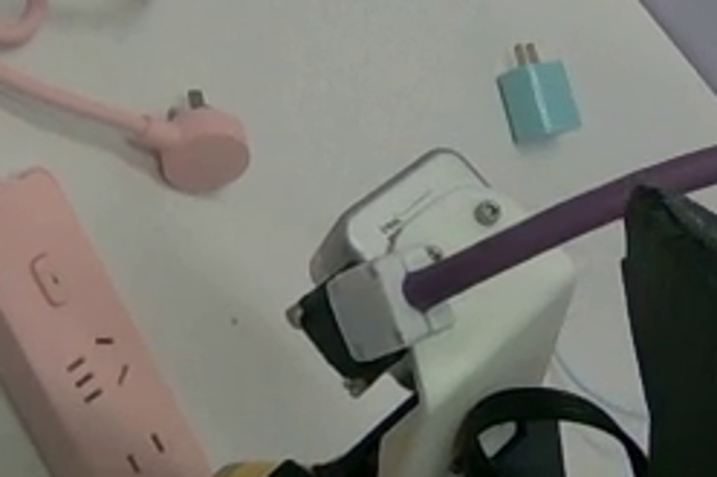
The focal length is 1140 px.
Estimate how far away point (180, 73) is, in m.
0.501
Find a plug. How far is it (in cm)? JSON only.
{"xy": [539, 93], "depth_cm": 65.5}
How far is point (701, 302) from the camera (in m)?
0.116
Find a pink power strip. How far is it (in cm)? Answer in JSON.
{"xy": [91, 394], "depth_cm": 39.3}
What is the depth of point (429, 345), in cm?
23.6
